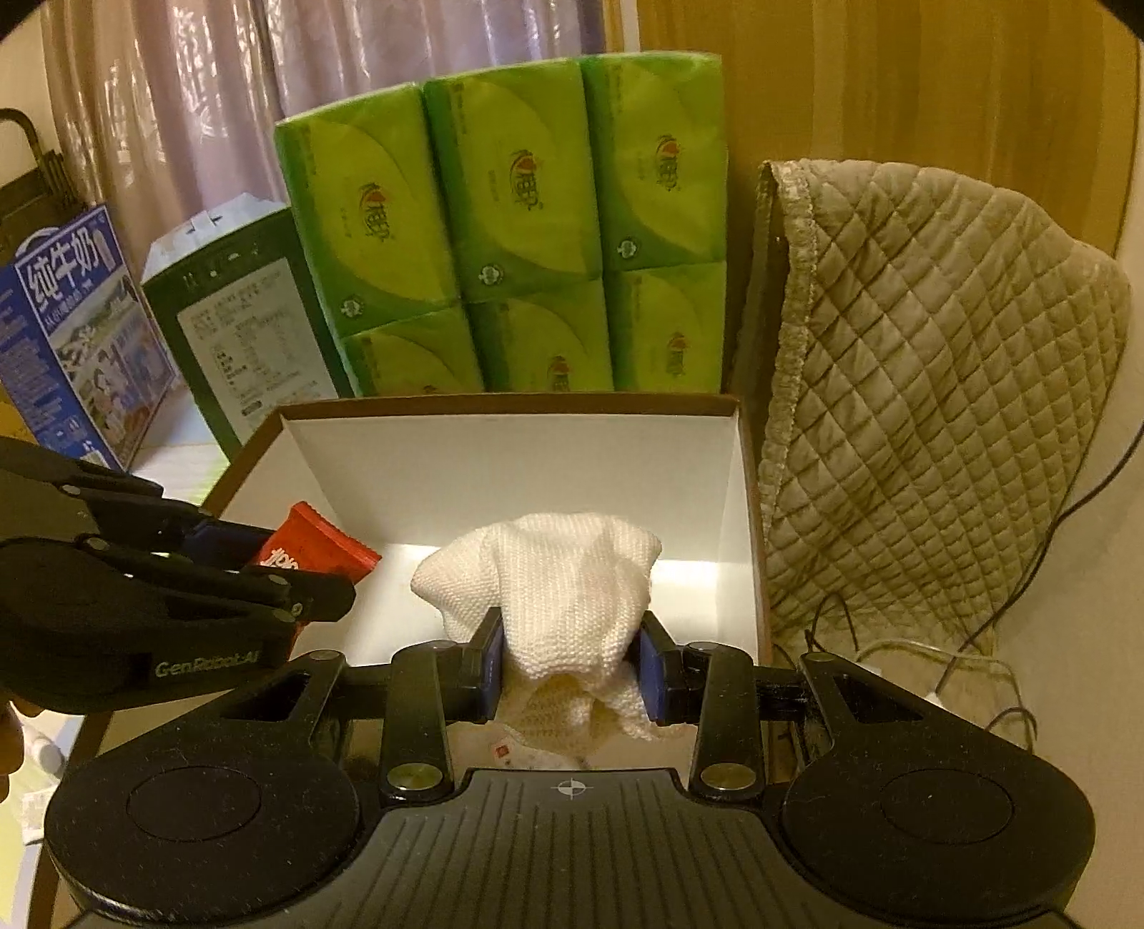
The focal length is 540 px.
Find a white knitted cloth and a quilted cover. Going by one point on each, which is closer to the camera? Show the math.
White knitted cloth: at (570, 579), depth ≈ 13.5 cm
Quilted cover: at (951, 340), depth ≈ 34.5 cm
Depths: 13.5 < 34.5
Closer to the camera: white knitted cloth
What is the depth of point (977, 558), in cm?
48.7
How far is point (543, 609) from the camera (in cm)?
12.7
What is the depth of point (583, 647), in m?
0.118
